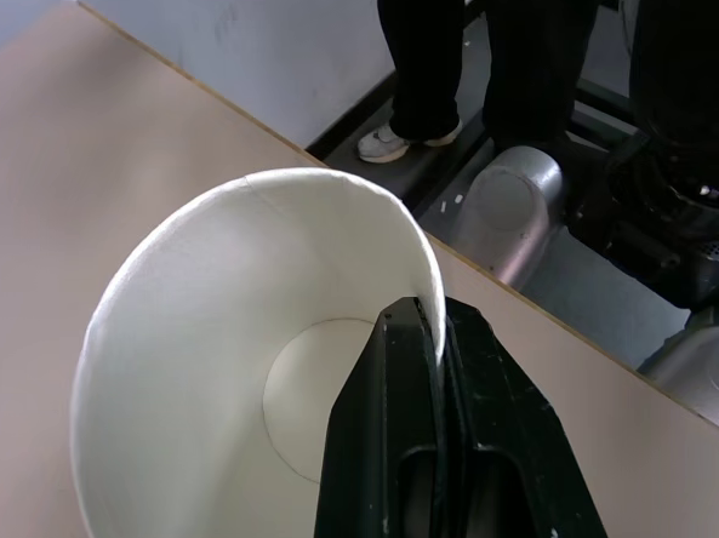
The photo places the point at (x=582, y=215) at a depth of 41.0 centimetres.
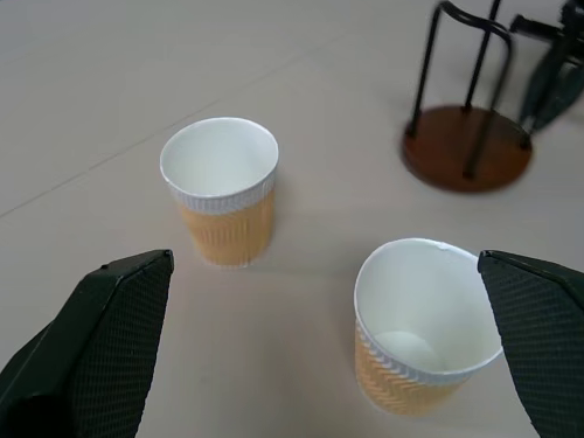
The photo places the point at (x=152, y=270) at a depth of 8.9 centimetres.
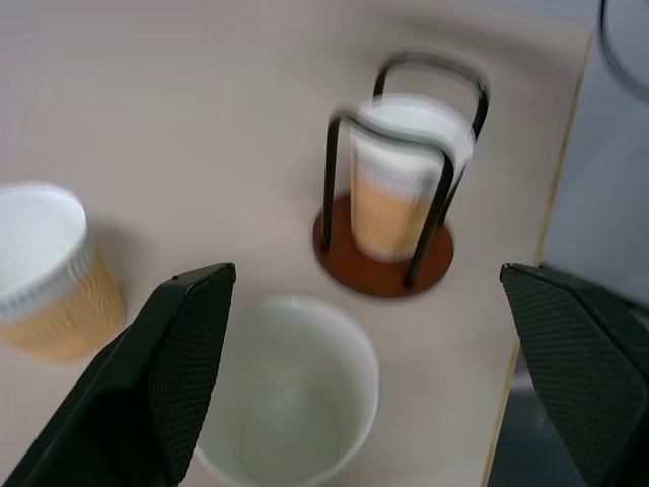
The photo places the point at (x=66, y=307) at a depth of 19.1 centimetres.
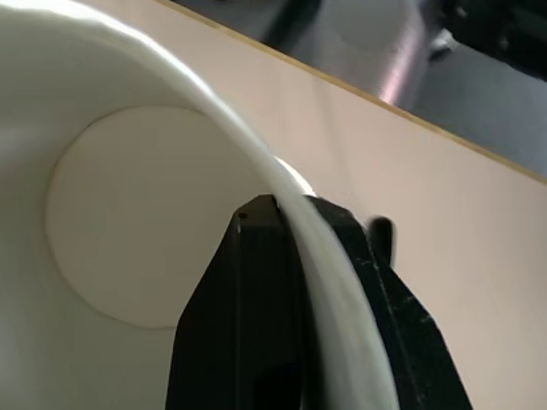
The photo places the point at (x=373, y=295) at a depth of 6.6 centimetres.
